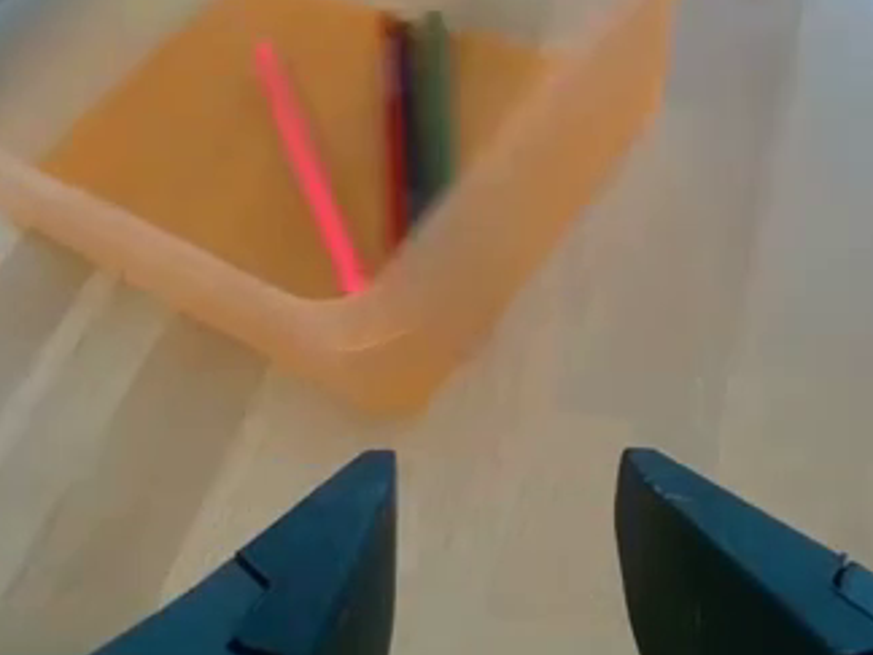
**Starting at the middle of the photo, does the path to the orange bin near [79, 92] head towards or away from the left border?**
Towards

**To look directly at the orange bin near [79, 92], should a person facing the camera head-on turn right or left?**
Right

